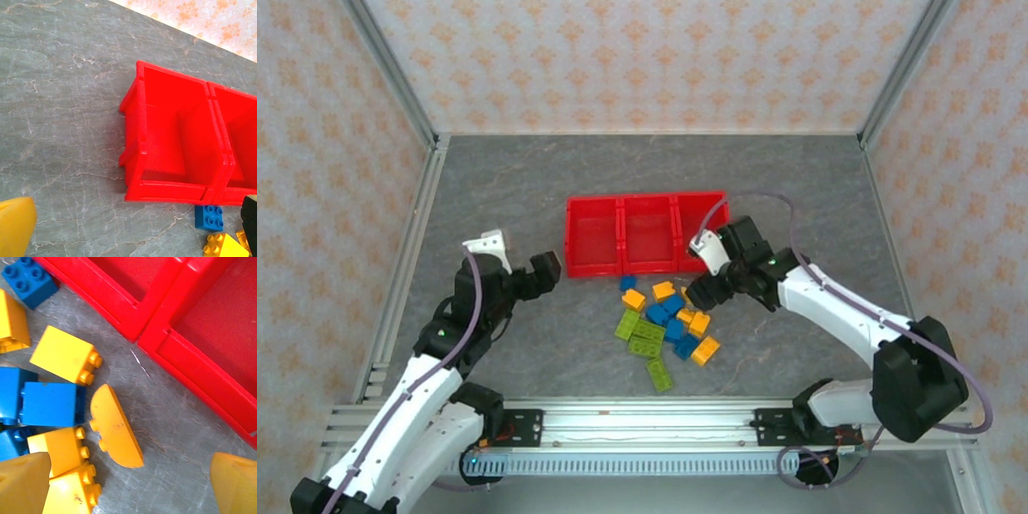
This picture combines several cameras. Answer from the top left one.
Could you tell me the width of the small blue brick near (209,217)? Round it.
about 4 cm
